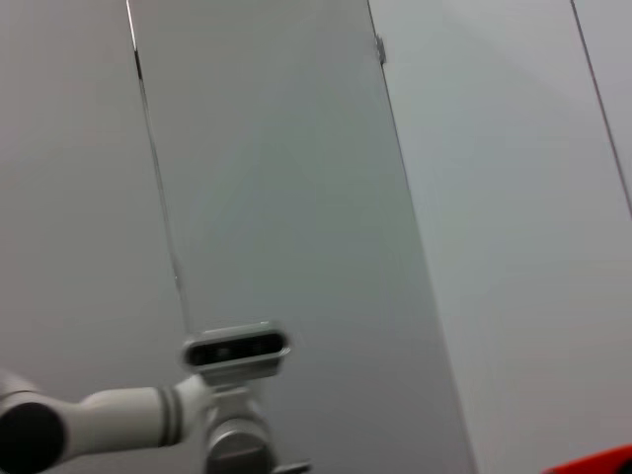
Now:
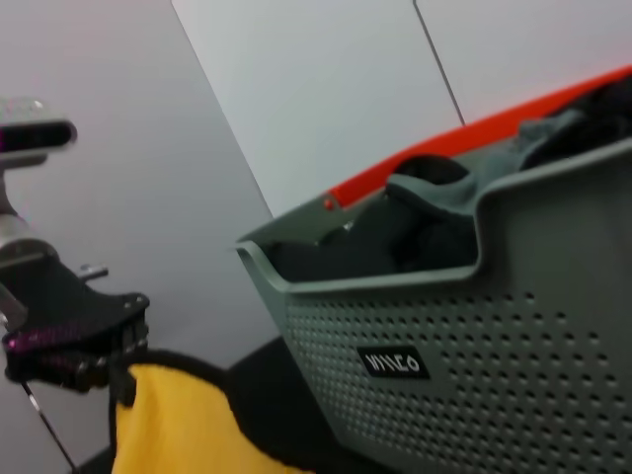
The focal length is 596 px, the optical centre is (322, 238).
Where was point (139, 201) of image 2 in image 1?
[356, 395]
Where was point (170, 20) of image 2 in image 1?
[418, 243]
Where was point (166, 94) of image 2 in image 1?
[400, 304]
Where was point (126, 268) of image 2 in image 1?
[331, 455]
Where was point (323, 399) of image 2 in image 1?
out of view
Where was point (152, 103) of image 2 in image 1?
[387, 310]
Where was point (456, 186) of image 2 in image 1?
out of view
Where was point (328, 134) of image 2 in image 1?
[549, 389]
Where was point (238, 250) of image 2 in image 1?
out of view
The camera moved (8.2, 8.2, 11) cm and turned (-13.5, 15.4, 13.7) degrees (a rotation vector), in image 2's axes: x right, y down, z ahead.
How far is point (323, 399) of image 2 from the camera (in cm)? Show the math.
Same point in image 1: out of view, so can't triangulate
Depth by eye: about 46.3 cm
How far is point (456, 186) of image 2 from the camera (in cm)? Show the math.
Same point in image 1: out of view, so can't triangulate
Depth by eye: about 42.3 cm
